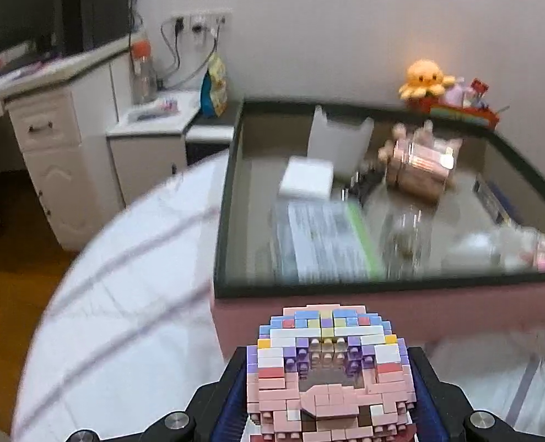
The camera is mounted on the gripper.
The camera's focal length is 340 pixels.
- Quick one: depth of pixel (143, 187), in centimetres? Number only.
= 121.2
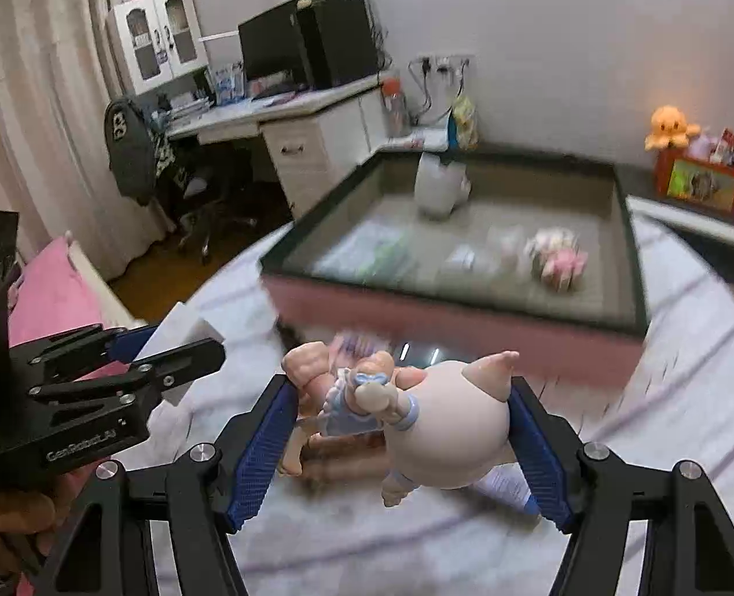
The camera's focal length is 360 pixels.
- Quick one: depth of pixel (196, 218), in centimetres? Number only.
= 190.7
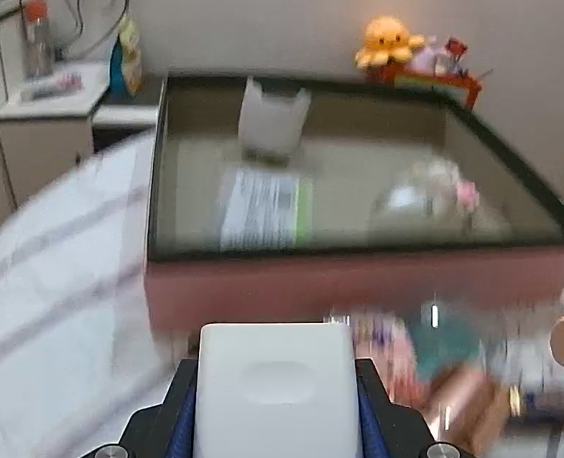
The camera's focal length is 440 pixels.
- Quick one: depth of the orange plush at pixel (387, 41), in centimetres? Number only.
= 117.8
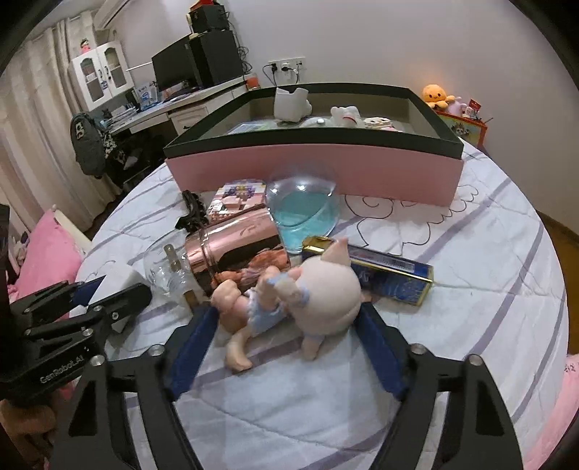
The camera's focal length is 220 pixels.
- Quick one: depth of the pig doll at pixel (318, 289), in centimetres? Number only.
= 9.0
